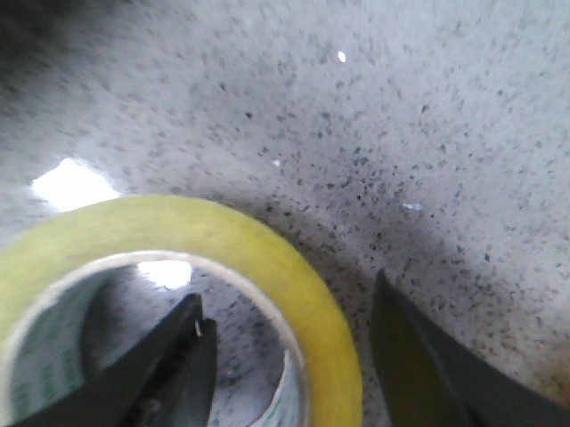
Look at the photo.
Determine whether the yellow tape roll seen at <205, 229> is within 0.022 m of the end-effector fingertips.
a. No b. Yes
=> a. No
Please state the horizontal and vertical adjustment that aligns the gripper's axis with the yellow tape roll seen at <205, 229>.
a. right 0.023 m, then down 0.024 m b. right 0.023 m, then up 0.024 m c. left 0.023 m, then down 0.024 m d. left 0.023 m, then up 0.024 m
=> d. left 0.023 m, then up 0.024 m
